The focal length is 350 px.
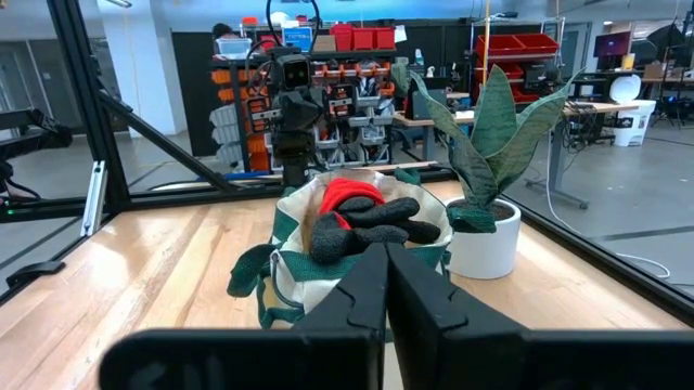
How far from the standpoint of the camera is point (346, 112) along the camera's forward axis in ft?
7.711

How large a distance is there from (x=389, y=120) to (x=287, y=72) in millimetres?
1838

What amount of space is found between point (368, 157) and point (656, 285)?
2145 mm

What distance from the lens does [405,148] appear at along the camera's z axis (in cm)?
356.6

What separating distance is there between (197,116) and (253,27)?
1.301 metres

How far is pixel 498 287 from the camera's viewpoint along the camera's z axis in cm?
41.0

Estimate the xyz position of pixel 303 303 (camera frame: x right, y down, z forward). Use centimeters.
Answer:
(-2.7, 6.6, 21.7)

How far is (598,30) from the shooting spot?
16.104ft

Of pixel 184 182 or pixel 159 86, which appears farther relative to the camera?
pixel 159 86

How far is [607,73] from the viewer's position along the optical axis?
14.570 feet

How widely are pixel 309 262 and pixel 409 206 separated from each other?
0.078 meters

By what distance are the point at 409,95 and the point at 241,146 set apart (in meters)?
1.310

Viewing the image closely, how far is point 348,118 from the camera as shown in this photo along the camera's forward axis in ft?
7.621

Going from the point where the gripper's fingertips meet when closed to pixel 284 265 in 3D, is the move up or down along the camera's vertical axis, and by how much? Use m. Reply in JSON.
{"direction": "down", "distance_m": 0.026}

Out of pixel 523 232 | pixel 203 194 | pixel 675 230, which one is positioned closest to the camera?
pixel 523 232

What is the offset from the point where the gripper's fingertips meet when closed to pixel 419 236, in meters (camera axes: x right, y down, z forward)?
(0.038, 0.008, 0.131)

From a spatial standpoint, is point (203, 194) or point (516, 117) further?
point (203, 194)

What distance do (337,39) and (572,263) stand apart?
86.14 inches

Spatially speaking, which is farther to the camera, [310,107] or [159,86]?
[159,86]

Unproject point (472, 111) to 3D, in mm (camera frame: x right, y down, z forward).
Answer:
(887, -612, 2495)

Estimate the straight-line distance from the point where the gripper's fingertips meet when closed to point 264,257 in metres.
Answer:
0.150

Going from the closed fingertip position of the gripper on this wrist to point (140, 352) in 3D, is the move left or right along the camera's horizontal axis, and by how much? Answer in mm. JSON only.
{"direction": "left", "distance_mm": 32}

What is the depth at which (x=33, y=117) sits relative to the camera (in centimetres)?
81.6

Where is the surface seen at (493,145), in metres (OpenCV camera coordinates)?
(0.166, -0.058, 0.398)

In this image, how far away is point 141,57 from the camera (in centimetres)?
474.7

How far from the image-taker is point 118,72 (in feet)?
15.613

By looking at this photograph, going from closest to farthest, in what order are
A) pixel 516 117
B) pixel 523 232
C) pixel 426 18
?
1. pixel 516 117
2. pixel 523 232
3. pixel 426 18
